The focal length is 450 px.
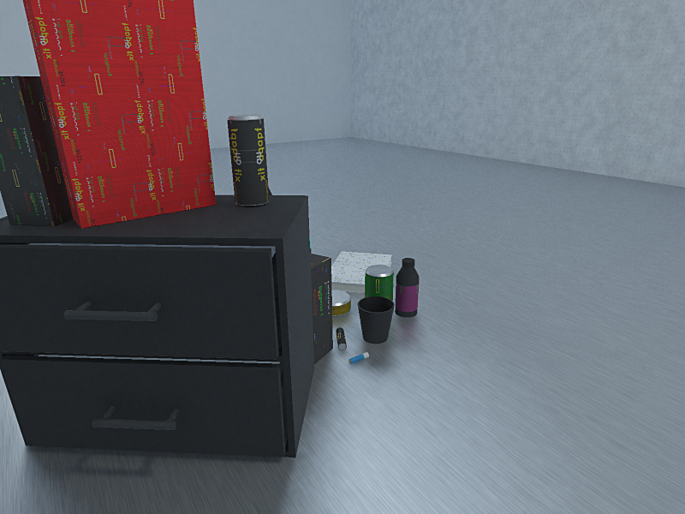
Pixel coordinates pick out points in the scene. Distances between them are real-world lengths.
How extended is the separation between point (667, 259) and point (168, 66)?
1512 millimetres

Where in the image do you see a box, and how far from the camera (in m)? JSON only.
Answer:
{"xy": [29, 157], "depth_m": 0.576}

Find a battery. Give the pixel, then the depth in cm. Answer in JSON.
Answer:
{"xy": [341, 338], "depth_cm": 95.3}

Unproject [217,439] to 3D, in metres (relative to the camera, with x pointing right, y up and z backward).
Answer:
(-0.183, -0.265, -0.656)

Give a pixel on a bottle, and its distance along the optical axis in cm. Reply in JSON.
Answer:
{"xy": [407, 289], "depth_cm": 104.9}

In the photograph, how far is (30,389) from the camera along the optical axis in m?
0.646

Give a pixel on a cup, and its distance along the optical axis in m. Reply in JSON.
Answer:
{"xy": [375, 321], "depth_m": 0.938}

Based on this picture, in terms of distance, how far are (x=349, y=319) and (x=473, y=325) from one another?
285 mm

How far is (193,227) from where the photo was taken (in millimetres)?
599

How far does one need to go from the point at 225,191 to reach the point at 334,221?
0.816 m

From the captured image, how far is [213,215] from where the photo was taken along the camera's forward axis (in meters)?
0.653

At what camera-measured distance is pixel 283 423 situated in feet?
2.184

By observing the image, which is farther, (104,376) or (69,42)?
(104,376)

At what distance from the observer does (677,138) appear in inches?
92.49

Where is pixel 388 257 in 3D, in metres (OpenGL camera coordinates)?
(0.140, -0.001, -1.377)

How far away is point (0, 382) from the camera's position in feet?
2.797

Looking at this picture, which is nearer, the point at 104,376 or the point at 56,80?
the point at 56,80

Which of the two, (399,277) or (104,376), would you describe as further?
(399,277)

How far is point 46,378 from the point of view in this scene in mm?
637

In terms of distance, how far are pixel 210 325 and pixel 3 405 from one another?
1.632 feet

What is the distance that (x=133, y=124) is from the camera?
602 millimetres
